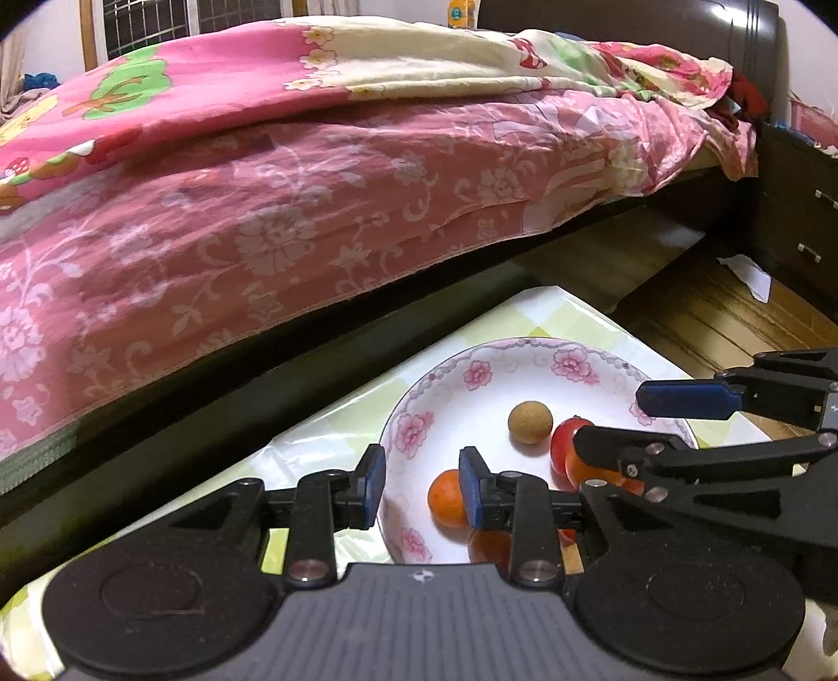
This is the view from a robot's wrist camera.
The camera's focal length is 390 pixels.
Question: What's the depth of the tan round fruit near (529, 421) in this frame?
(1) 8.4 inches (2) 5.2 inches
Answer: 1

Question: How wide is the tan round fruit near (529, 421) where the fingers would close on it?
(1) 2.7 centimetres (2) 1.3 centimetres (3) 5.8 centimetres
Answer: 1

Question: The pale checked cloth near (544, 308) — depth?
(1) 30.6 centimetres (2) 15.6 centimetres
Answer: 1

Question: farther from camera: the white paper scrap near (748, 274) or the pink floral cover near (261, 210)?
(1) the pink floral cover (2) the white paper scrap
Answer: 2

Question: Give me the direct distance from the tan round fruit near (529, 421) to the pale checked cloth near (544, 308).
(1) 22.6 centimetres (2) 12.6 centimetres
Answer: 2

